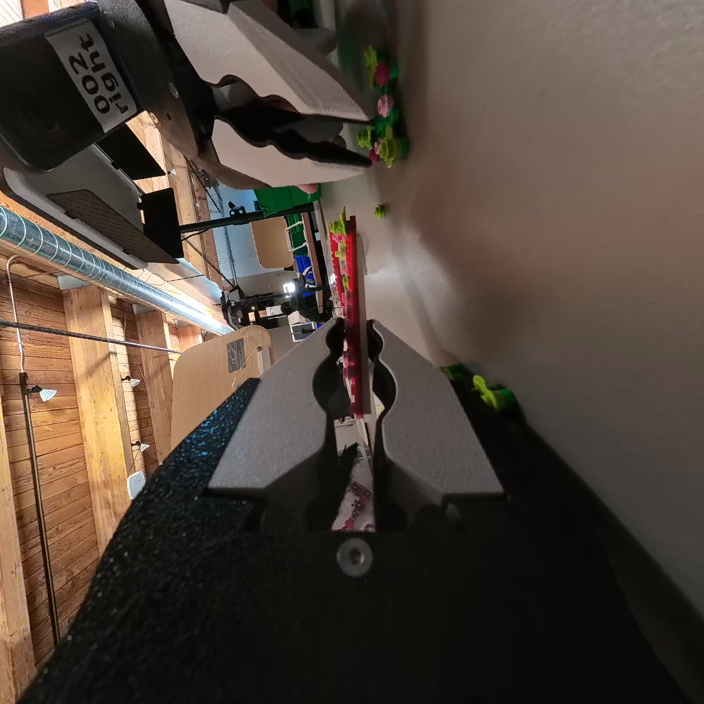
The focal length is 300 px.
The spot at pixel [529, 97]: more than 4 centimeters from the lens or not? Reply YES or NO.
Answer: YES
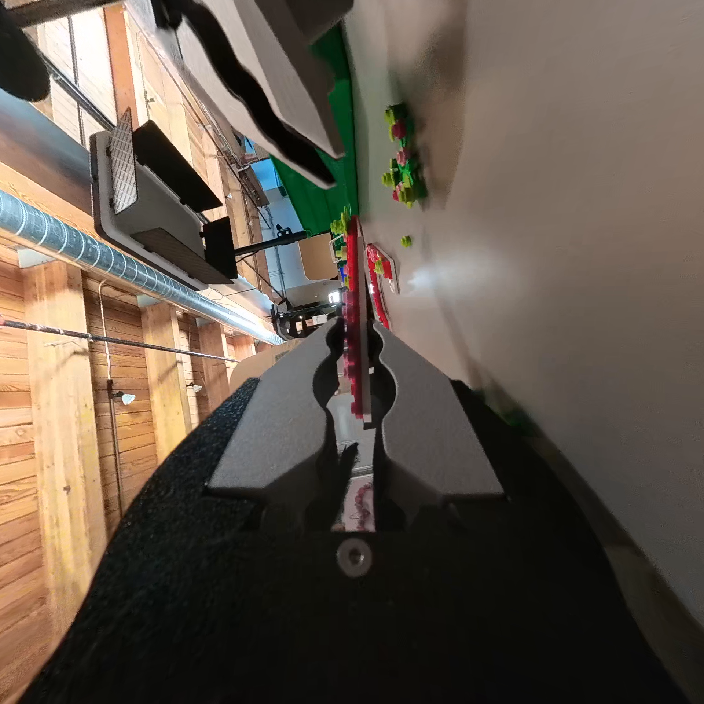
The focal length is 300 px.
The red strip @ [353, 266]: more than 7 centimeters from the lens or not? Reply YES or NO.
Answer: YES
